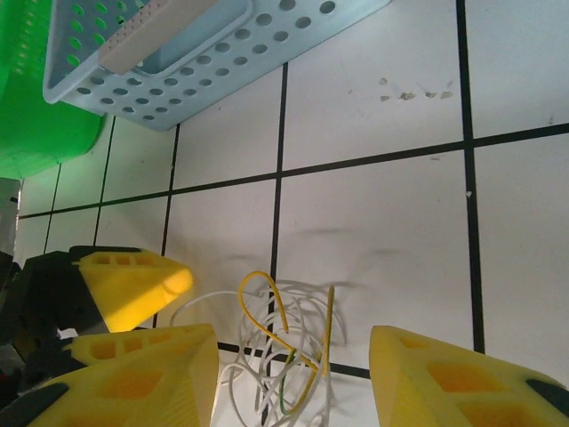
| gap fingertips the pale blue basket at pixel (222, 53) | 17.1 cm |
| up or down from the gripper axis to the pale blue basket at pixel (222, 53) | up |
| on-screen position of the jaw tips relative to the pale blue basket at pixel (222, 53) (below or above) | below |
